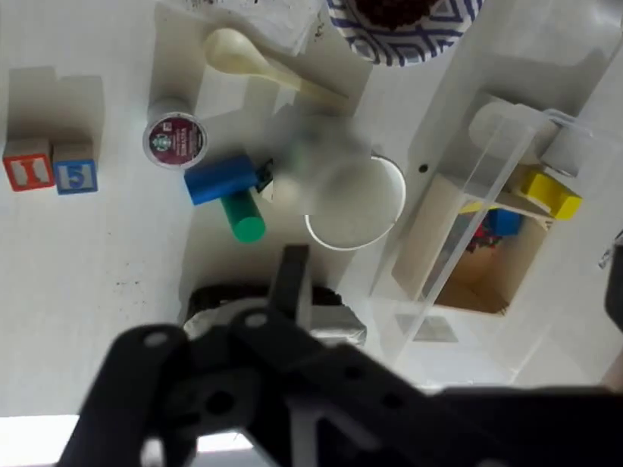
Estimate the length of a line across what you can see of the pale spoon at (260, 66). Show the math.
Actual size: about 13.2 cm
Edge pixels: (205, 39), (337, 105)
Size in the image = sqrt((337 - 205)^2 + (105 - 39)^2) = 148 px
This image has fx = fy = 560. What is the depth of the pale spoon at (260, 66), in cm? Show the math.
Distance from the camera = focal length * actual size / size in the image = 560 * 13.2 / 148 = 49.9 cm
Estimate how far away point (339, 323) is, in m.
0.57
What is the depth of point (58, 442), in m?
0.62
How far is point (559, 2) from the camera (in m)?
0.55
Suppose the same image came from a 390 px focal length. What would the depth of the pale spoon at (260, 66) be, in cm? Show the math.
Distance from the camera = focal length * actual size / size in the image = 390 * 13.2 / 148 = 34.8 cm
